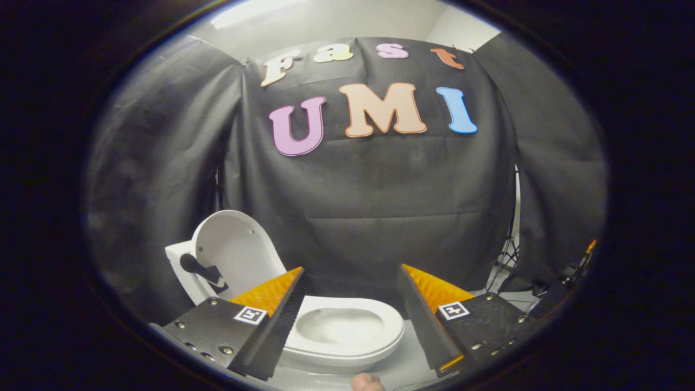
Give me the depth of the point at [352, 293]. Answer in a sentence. The point at [352, 293] lies at roughly 31.3 in from the camera.
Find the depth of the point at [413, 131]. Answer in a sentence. The point at [413, 131] has a depth from the camera of 27.4 in.
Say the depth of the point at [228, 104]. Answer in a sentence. The range from the camera to the point at [228, 104] is 26.8 in.
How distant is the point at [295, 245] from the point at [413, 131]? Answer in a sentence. The vector from the point at [413, 131] to the point at [295, 245] has a length of 32.6 in.
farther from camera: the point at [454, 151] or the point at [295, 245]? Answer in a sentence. Given the point at [454, 151] and the point at [295, 245], the farther one from the lens is the point at [295, 245].
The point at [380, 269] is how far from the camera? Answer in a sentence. The point at [380, 269] appears at a camera distance of 29.9 in.
